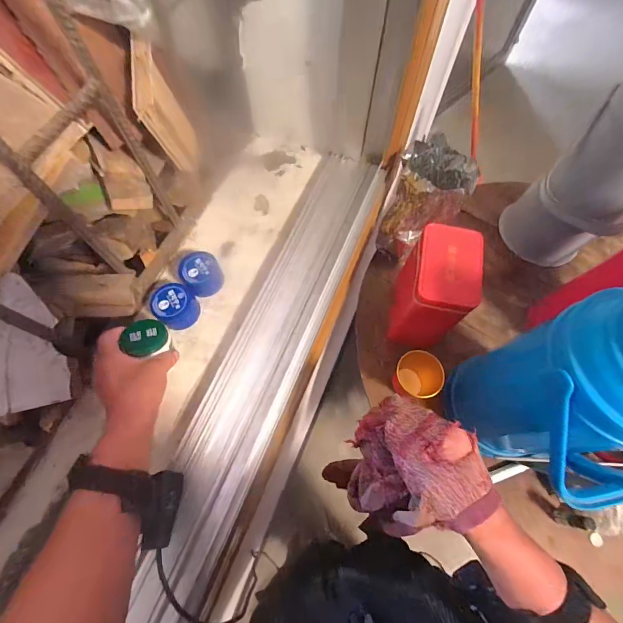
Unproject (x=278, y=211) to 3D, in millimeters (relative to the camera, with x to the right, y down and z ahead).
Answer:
(-59, -180, 623)

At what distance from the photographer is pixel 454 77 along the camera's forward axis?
1.665m

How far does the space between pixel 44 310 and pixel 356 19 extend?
0.538 meters

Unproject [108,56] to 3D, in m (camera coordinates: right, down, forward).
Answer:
(-0.268, -0.337, 0.459)

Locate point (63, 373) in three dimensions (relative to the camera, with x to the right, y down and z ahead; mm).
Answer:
(-329, 83, 461)

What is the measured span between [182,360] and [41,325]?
0.583 feet

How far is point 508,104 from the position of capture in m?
2.034

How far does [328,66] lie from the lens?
51.7 centimetres

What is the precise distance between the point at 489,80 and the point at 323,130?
2.020 meters

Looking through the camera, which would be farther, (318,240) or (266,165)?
(266,165)

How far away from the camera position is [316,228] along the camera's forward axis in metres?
0.576

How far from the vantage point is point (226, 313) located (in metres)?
0.560

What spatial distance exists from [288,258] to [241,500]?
1.142 ft

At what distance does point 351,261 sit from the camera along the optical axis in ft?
2.078

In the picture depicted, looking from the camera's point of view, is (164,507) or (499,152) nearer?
(164,507)

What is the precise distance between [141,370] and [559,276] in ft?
2.871

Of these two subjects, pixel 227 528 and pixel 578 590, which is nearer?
pixel 578 590

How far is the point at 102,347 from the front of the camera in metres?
0.454

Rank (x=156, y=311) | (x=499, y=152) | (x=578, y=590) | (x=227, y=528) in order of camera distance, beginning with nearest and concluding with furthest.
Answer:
1. (x=578, y=590)
2. (x=227, y=528)
3. (x=156, y=311)
4. (x=499, y=152)

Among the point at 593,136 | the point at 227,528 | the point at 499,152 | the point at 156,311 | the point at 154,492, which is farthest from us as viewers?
the point at 499,152

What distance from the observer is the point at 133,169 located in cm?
45.9

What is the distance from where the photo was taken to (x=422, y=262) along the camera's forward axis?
20.64 inches

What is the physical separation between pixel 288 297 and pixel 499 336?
43.2 cm
